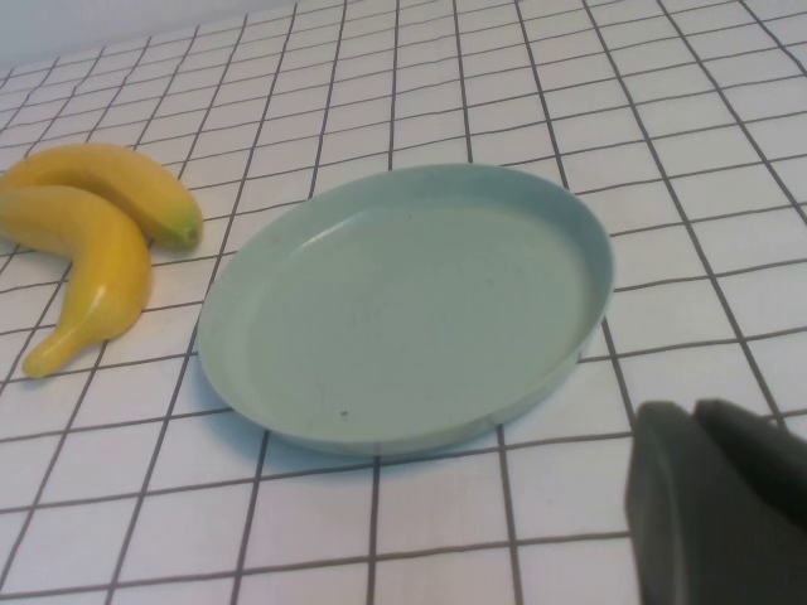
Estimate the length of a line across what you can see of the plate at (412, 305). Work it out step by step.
Actual size: about 17.9 cm
Edges: (200, 352), (613, 269)
Size in pixels = sqrt((613 - 200)^2 + (352 - 269)^2) = 421 px
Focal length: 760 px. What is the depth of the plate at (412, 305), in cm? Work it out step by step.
Distance from the camera = focal length * actual size / size in pixels = 760 * 17.9 / 421 = 32.3 cm
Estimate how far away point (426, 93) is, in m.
0.509
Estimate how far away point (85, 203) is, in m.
0.414
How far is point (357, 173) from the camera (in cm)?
44.9
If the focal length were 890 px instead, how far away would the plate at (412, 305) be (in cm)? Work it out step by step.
Distance from the camera = focal length * actual size / size in pixels = 890 * 17.9 / 421 = 37.8 cm
